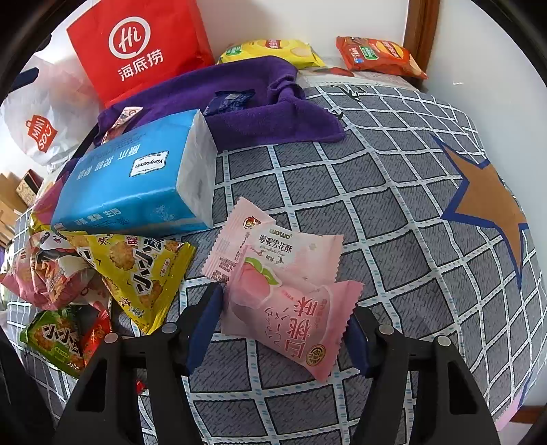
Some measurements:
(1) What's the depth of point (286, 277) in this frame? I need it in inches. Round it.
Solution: Roughly 4 inches.
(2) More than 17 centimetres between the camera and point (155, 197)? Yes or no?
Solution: no
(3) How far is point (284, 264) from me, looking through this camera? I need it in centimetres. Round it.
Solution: The depth is 11 centimetres.
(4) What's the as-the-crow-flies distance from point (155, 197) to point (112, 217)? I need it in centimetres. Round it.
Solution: About 4 centimetres apart.
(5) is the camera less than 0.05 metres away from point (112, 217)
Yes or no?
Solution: no
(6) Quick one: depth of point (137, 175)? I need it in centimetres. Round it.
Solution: Around 10 centimetres.
